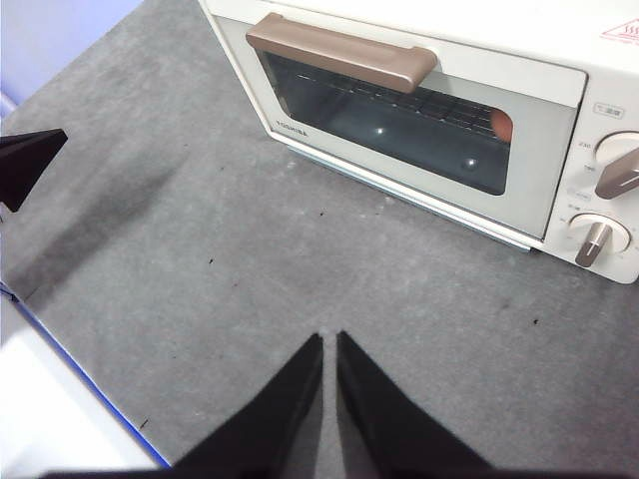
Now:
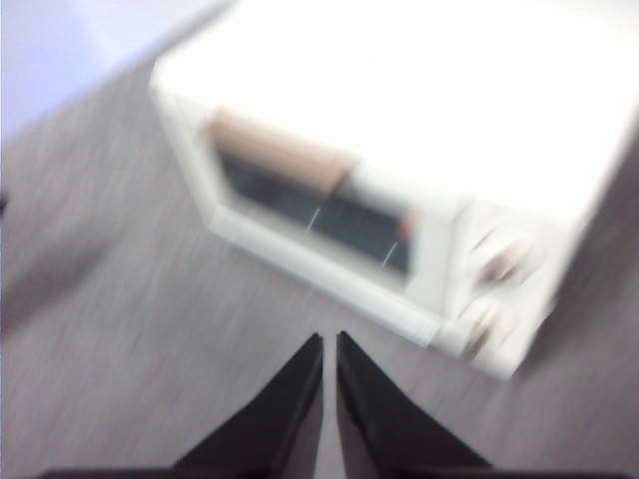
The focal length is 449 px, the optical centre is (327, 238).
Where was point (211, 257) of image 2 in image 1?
[274, 175]
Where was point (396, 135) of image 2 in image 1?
[497, 0]
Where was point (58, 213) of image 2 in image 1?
[117, 139]
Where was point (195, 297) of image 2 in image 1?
[262, 218]
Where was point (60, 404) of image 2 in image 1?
[145, 327]
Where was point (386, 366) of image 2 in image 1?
[473, 282]
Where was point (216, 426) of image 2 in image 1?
[296, 345]
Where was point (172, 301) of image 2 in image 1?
[240, 223]
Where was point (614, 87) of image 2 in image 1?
out of view
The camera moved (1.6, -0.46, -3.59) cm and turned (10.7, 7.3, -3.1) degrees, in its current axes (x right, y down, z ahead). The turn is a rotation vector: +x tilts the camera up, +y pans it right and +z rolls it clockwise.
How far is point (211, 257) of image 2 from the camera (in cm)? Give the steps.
Same point in image 1: (274, 175)
Lens distortion: small
Without the rotation = (274, 175) rotated by (-10.7, -7.3, 3.1) degrees = (217, 254)
Disparity in x = 217 - 211 = 6 px, too small to triangulate
Depth by eye ≈ 52.1 cm
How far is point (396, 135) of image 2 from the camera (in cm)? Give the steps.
Same point in image 1: (497, 0)
Lens distortion: small
Without the rotation = (497, 0) rotated by (-10.7, -7.3, 3.1) degrees = (434, 112)
Disparity in x = 434 - 396 = 38 px
Pixels from centre = 434 - 327 = 107 px
Depth = (focal length × move right - pixels from centre × move ahead) / disparity = (449 × 1.6 - 107 × (-3.59)) / 38 = (718.4 - (-384.13)) / 38 = 1102.53 / 38 = 29.0 cm
